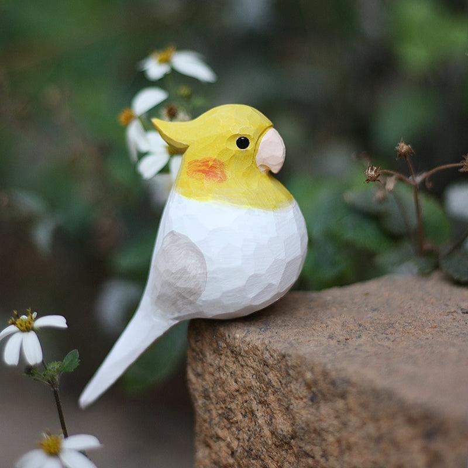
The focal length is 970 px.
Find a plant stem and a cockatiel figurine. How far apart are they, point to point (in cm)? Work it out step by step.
Plant stem: pixel (416, 209), depth ≈ 33.2 cm
Cockatiel figurine: pixel (215, 233), depth ≈ 28.7 cm
Difference across the image ≈ 6.9 cm
Depth difference = 33.2 − 28.7 = 4.5 cm
Distance = √(difference across the image² + depth difference²) = √(6.9² + 4.5²) = 8.2 cm
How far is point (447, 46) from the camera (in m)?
0.482
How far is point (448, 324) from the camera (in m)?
0.292
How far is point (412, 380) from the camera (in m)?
0.251
